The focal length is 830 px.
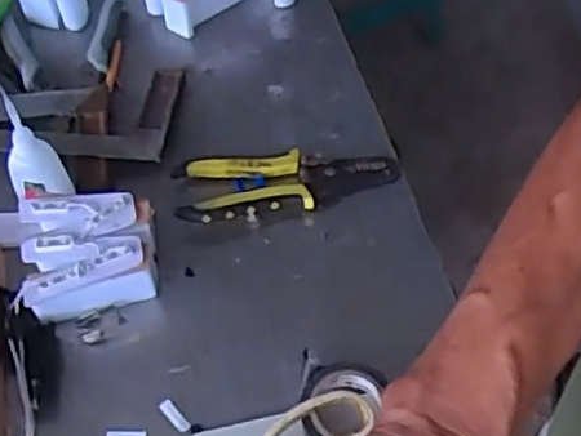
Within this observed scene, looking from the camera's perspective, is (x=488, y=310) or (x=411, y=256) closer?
(x=488, y=310)

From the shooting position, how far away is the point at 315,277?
607mm

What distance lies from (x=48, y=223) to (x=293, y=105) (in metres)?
0.237

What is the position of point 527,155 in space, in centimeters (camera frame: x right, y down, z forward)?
(46.4, -12.4, 164.6)

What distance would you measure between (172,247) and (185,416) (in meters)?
0.137

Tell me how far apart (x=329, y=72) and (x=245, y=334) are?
279mm

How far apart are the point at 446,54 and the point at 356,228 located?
132.0 centimetres

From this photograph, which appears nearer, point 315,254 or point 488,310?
point 488,310

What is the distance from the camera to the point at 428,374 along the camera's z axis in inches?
13.80

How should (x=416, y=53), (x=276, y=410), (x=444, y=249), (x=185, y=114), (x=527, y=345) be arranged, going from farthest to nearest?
1. (x=416, y=53)
2. (x=444, y=249)
3. (x=185, y=114)
4. (x=276, y=410)
5. (x=527, y=345)

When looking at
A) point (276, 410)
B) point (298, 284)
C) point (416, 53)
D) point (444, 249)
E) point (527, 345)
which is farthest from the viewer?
point (416, 53)

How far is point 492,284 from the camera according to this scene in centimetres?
36.3

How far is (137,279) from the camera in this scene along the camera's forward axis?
1.877ft

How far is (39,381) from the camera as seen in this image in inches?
21.77

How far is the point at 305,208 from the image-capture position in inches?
25.02

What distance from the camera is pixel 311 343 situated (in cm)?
56.3

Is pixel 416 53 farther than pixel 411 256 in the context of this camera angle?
Yes

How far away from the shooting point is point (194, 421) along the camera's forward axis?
21.47 inches

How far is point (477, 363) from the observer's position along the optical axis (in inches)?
13.57

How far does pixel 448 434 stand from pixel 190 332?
282mm

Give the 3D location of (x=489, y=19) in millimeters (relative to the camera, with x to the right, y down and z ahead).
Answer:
(469, -466, 1955)

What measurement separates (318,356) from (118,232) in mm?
162

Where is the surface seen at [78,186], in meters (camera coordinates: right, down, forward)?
(-0.166, -0.025, 0.649)
